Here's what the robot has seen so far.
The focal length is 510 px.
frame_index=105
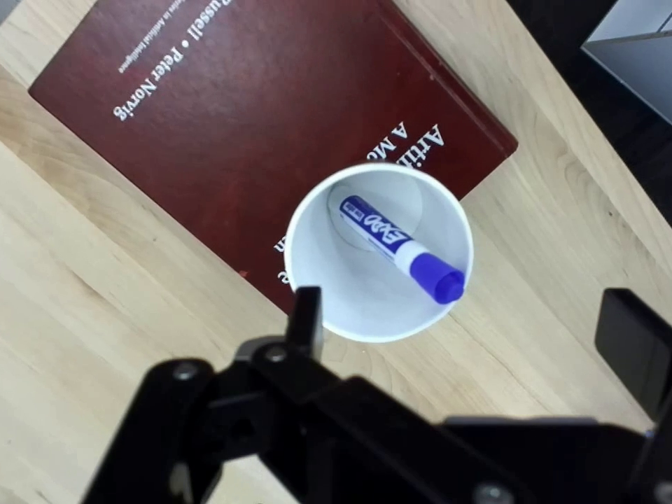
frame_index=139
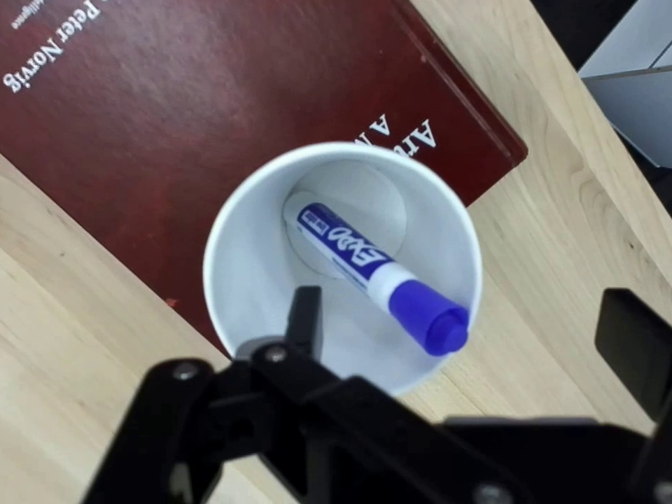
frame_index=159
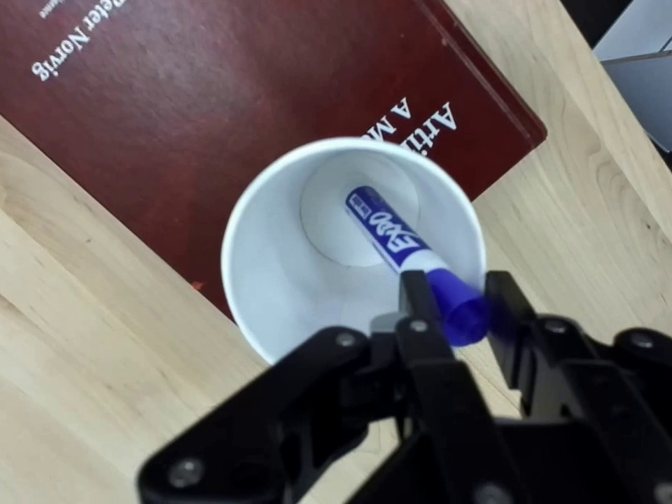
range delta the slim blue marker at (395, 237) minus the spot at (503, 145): -0.06 metres
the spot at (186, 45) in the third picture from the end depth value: 0.32 metres
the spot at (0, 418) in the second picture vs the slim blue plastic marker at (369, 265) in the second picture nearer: The slim blue plastic marker at (369, 265) in the second picture
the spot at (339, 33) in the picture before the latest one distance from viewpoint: 0.24 metres
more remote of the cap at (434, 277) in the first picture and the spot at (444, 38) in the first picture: The spot at (444, 38) in the first picture
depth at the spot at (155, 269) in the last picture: 0.32 metres
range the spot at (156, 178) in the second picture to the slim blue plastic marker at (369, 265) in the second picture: 0.13 metres
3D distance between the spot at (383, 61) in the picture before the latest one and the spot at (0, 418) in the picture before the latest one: 0.32 metres
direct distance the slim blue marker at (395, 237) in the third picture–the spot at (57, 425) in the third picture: 0.28 metres
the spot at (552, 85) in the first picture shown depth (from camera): 0.35 metres
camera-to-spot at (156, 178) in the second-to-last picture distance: 0.26 metres
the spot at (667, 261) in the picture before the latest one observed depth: 0.31 metres
